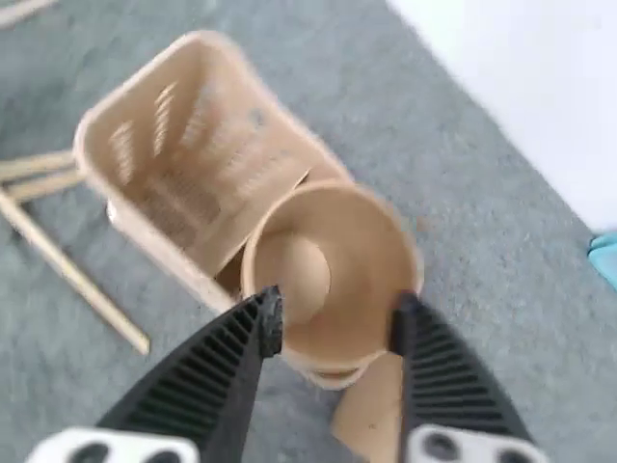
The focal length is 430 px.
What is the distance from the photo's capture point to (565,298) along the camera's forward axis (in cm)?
46.0

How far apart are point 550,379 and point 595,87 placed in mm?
279

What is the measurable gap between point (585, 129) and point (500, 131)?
7.6cm

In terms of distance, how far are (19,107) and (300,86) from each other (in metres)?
0.203

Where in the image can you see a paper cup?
(328, 275)

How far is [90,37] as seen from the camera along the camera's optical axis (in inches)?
12.05

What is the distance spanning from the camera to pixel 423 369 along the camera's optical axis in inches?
3.81

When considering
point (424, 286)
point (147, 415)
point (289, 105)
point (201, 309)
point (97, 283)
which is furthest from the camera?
point (424, 286)

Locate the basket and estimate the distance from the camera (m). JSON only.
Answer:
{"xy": [165, 145], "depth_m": 0.279}

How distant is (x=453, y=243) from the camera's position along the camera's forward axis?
41.2 centimetres

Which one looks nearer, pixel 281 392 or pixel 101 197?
pixel 101 197

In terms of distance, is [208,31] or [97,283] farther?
[208,31]

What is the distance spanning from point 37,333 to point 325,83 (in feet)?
0.936

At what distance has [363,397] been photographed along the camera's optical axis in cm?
30.7

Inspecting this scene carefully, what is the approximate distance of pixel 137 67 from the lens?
317 mm

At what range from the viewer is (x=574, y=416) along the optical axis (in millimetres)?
443

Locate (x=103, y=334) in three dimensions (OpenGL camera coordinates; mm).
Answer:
(-142, -68, -289)

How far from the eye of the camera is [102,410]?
28.3cm

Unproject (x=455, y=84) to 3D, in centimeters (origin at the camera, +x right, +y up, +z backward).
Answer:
(13.8, 14.8, -43.8)
